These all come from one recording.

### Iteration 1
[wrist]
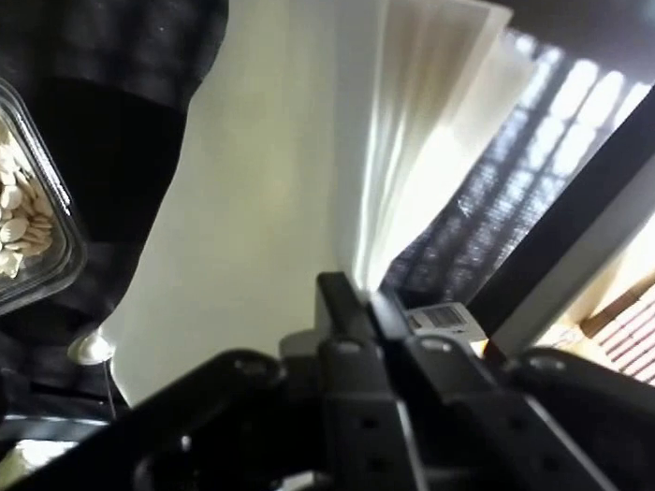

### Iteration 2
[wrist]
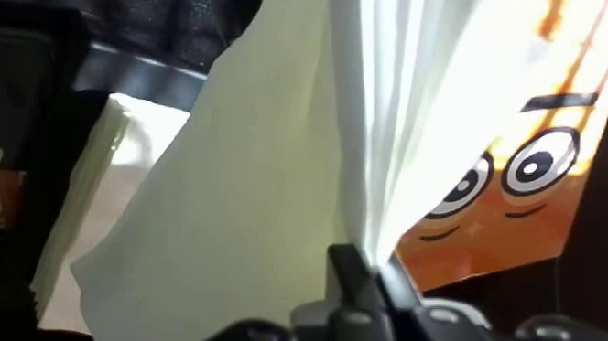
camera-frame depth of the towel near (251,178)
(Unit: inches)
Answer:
8.1
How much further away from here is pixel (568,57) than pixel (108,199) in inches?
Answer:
5.3
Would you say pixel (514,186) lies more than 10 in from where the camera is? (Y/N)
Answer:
Y.
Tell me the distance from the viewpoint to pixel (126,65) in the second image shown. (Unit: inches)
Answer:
16.0
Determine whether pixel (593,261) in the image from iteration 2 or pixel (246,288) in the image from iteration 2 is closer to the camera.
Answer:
pixel (246,288) in the image from iteration 2
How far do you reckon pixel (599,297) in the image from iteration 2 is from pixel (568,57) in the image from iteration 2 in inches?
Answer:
28.9
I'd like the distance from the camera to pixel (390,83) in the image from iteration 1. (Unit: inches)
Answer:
6.6
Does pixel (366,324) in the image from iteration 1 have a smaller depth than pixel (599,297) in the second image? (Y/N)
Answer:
Y.
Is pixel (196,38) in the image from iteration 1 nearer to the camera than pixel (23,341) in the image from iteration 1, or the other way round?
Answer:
pixel (196,38) in the image from iteration 1
